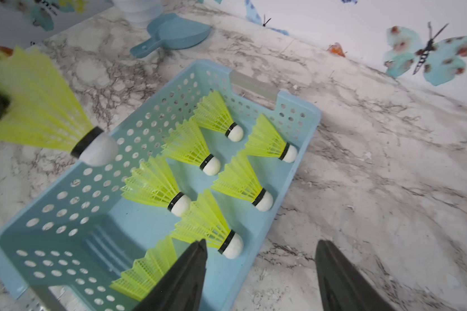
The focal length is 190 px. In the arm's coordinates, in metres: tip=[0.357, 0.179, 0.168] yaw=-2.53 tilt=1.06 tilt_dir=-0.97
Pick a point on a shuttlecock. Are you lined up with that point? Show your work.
Shuttlecock: at (202, 224)
Going straight down, the gripper lands at: (254, 271)
Error right in the picture ≈ -0.057 m
Error up in the picture ≈ 0.039 m
Picture right, in the arm's axes = (cos(yaw), sin(yaw)) = (cos(-2.53), sin(-2.53)) = (-0.819, -0.574)
Picture up, in the arm's axes = (-sin(yaw), cos(yaw)) = (0.574, -0.819)
Move = error right · picture right + error up · picture up = -0.057 · (-0.819, -0.574) + 0.039 · (0.574, -0.819) = (0.069, 0.001) m
New position = tip + move = (0.357, 0.179) + (0.069, 0.001) = (0.426, 0.180) m
Length of the move = √(0.069² + 0.001²) = 0.069 m
Lined up (within 0.02 m)? 0.069 ≥ 0.02, so no
